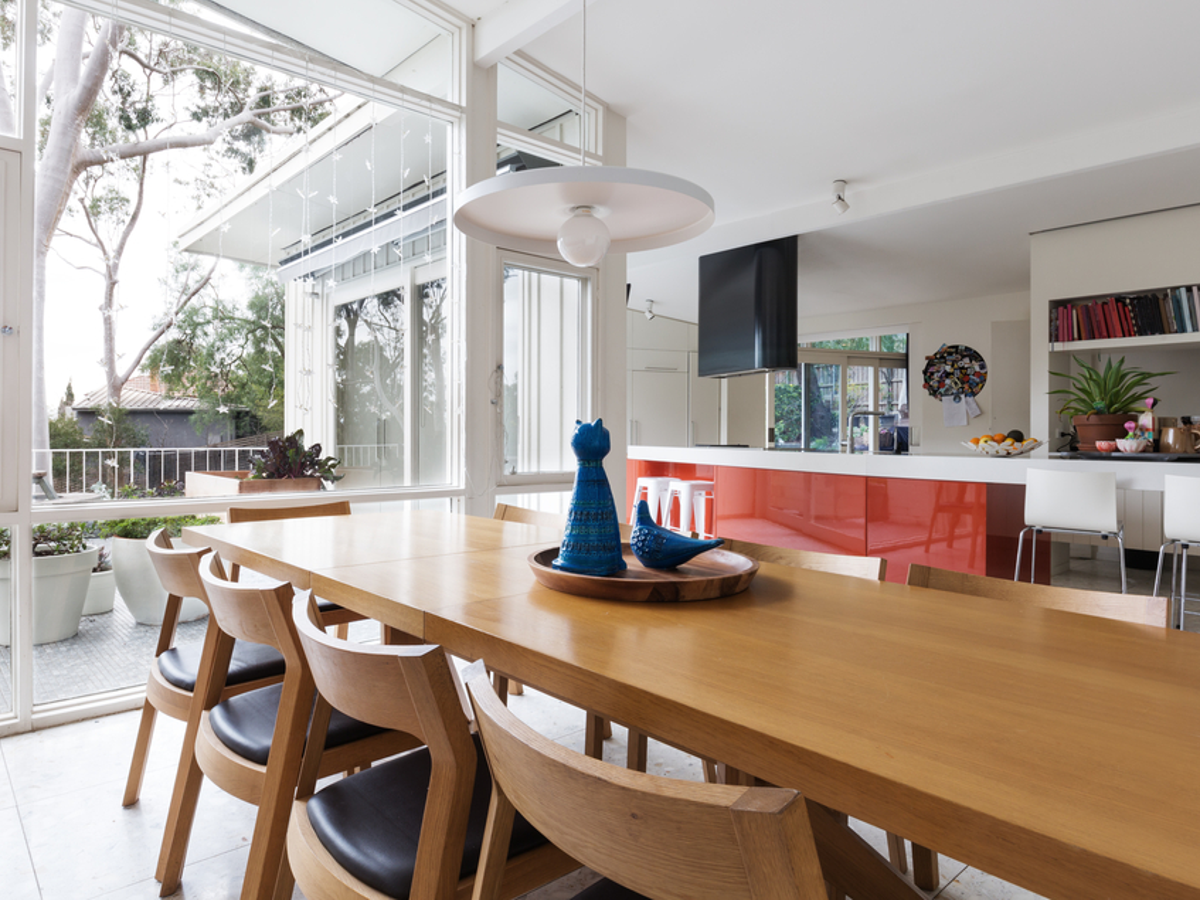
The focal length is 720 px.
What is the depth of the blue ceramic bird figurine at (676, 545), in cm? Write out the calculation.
Edges: (635, 504), (720, 546)
Real span ≈ 20.4 cm
Span in pixels = √((720 − 635)² + (546 − 504)²) = 95 px
Distance = focal length × real span / span in pixels = 720 × 20.4 / 95 = 154.6 cm
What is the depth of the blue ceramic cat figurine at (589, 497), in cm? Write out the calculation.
Edges: (577, 421), (596, 575)
Real span ≈ 32.7 cm
Span in pixels = √((596 − 577)² + (575 − 421)²) = 155 px
Distance = focal length × real span / span in pixels = 720 × 32.7 / 155 = 151.9 cm
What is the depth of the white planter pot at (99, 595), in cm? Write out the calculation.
Edges: (103, 570), (97, 614)
Real span ≈ 16.8 cm
Span in pixels = √((103 − 97)² + (614 − 570)²) = 44 px
Distance = focal length × real span / span in pixels = 720 × 16.8 / 44 = 274.9 cm
